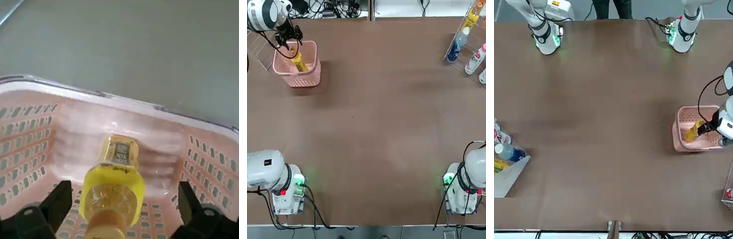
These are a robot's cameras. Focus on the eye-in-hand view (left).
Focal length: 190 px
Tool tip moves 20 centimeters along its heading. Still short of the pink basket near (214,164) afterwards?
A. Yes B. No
B
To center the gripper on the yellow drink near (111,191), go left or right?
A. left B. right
A
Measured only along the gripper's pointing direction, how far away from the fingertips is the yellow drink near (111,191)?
0.8 centimeters
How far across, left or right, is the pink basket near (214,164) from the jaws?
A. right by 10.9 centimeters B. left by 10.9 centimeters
A
